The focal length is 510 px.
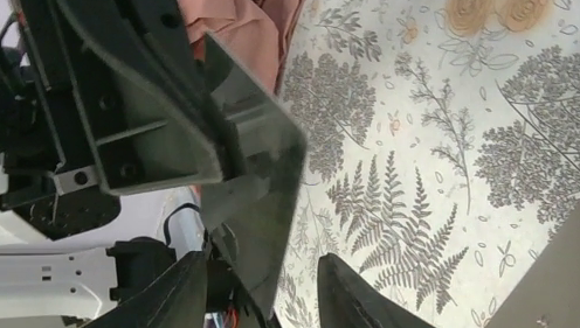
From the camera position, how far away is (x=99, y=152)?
0.684 ft

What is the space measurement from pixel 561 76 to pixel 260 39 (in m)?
0.317

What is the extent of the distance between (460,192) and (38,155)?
0.859ft

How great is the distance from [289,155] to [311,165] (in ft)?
1.110

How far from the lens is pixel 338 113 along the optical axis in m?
0.445

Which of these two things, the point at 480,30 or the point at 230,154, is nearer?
the point at 230,154

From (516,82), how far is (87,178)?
23.5cm

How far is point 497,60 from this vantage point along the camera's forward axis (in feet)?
1.009

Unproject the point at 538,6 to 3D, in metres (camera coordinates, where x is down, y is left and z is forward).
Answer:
(-0.085, -0.135, 0.287)

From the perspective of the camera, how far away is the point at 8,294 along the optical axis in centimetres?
44.4

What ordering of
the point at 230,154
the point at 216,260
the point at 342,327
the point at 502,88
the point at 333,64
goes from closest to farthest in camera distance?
the point at 342,327 < the point at 230,154 < the point at 502,88 < the point at 333,64 < the point at 216,260

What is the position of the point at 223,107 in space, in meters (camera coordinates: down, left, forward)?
(-0.019, 0.022, 0.170)

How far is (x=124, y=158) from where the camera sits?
0.212 meters

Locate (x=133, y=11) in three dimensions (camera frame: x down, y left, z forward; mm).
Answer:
(-62, 63, 206)

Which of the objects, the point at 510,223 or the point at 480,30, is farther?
the point at 480,30

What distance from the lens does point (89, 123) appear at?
0.680 ft

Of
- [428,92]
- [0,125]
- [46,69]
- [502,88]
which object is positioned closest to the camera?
[46,69]

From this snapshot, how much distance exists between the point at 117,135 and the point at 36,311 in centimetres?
34.8

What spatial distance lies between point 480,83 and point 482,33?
31 mm

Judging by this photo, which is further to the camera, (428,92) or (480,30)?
(428,92)

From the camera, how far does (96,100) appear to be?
20.9 centimetres

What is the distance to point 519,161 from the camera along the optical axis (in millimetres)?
287

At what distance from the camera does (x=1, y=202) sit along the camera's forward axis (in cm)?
32.0
